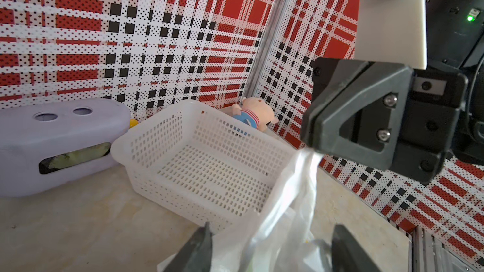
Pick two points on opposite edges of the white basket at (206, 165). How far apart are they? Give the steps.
Actual span ≈ 24.7 cm
Edges: (171, 210), (221, 112)
Span in pixels = sqrt((221 - 171)^2 + (210 - 112)^2) = 110 px
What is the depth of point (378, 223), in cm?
63.6
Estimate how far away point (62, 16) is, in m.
0.378
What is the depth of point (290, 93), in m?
0.852
